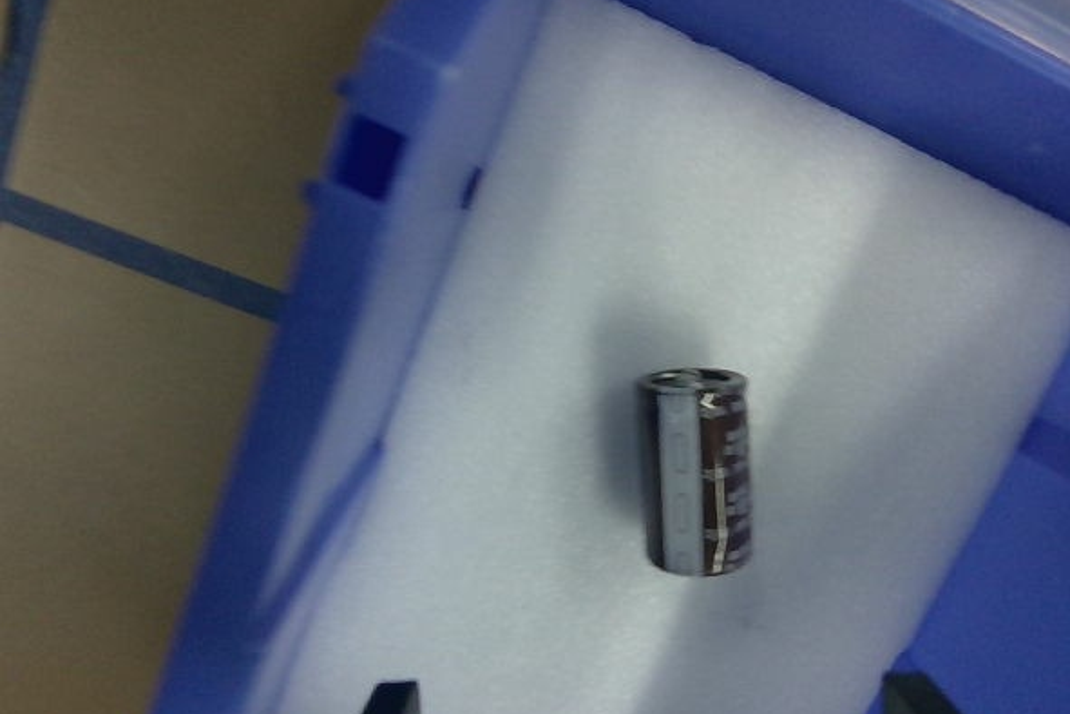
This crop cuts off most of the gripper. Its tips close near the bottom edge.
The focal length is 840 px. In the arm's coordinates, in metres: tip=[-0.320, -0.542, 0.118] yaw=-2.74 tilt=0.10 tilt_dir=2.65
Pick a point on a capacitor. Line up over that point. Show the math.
Capacitor: pixel (694, 410)
Spot straight below the gripper: (601, 519)
Offset right in the picture: about 0.025 m
Offset up in the picture: about 0.041 m
Picture right, in the arm's axes = (cos(yaw), sin(yaw)) = (cos(-2.74), sin(-2.74)) = (-0.920, -0.391)
Picture up, in the arm's axes = (-sin(yaw), cos(yaw)) = (0.391, -0.920)
Move = offset right * picture right + offset up * picture up = 0.025 * (-0.920, -0.391) + 0.041 * (0.391, -0.920) = (-0.007, -0.047) m
Goal = tip + move = (-0.320, -0.542) + (-0.007, -0.047) = (-0.327, -0.589) m
Length of the move = sqrt((-0.007)^2 + (-0.047)^2) = 0.048 m
Lined up before the move (within 0.02 m)? 0.048 >= 0.02, so no
